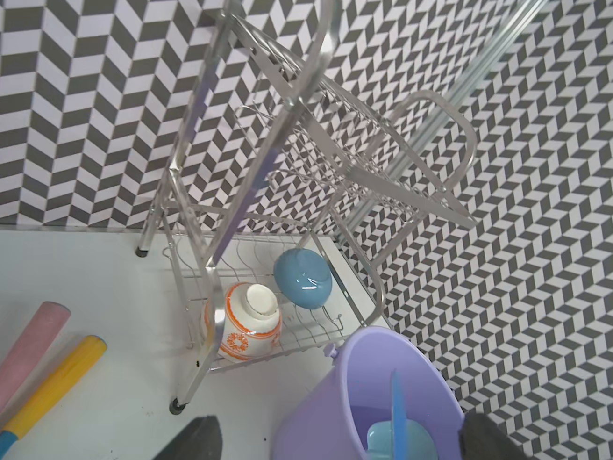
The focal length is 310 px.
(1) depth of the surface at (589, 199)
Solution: 21.9 inches
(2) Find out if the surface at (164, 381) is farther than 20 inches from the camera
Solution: No
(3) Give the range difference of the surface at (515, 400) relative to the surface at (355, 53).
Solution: 3.8 inches
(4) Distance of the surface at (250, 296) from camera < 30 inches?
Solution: Yes
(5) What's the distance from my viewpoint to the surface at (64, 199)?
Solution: 17.6 inches
